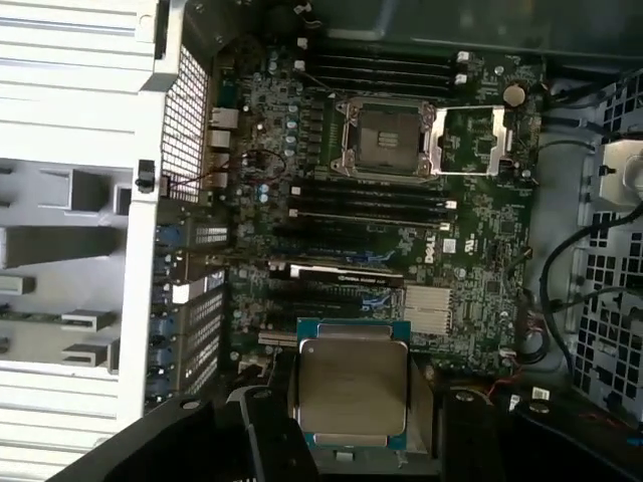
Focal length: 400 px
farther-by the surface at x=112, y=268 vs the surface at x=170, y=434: 12.4 in
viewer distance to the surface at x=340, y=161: 14.9 in
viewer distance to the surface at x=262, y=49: 14.8 in
